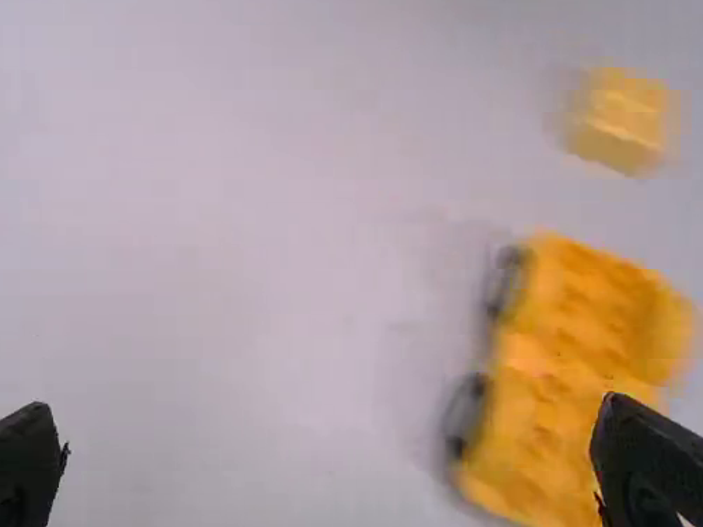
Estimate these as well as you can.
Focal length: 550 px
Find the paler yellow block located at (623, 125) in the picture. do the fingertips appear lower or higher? lower
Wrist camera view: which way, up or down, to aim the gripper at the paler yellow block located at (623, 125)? up
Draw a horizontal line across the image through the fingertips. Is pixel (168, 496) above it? no
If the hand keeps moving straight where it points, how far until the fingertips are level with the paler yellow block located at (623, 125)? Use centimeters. 14.8
